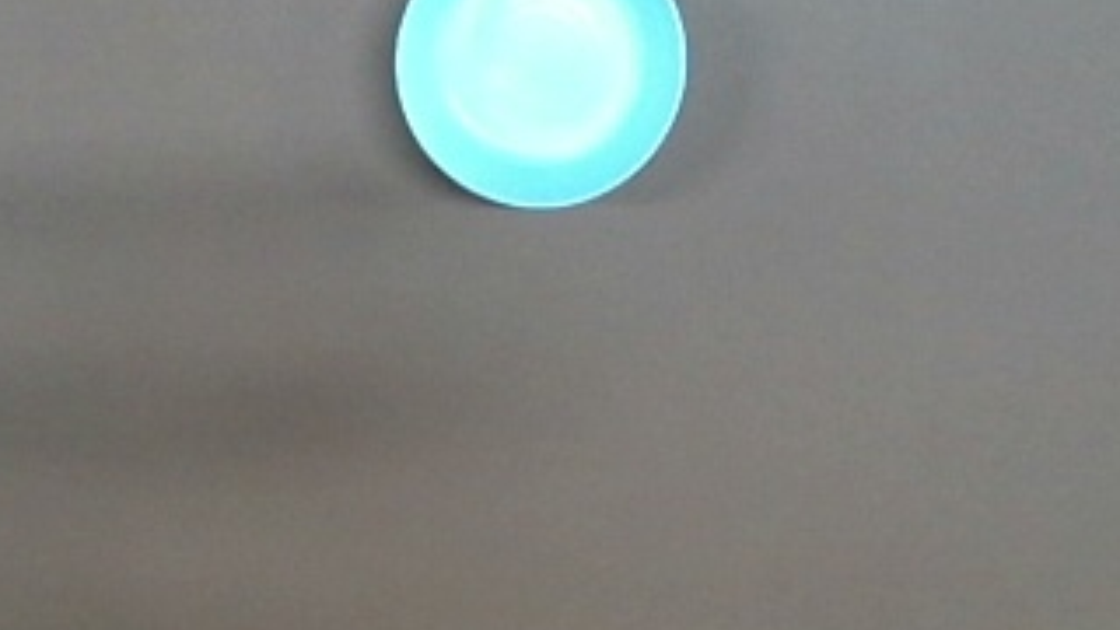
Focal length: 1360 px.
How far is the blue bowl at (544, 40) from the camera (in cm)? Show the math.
Actual span ≈ 12.1 cm
Opposite edges: (397, 63), (684, 63)
Span in the image = 684 − 397 = 287 px
Depth = focal length × actual span / span in the image = 1360 × 12.1 / 287 = 57.3 cm
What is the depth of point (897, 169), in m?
0.602
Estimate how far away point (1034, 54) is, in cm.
59.0
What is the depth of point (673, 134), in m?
0.603
